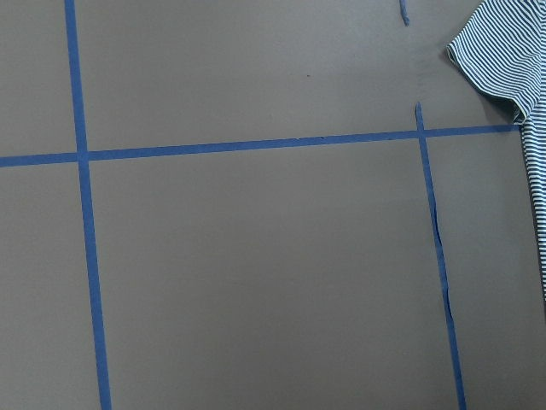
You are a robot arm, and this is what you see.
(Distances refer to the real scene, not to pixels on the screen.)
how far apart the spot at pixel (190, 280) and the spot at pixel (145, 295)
4.8 cm.
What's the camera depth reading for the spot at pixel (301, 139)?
47.1 cm.
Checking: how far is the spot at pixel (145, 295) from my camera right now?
41.4 cm.
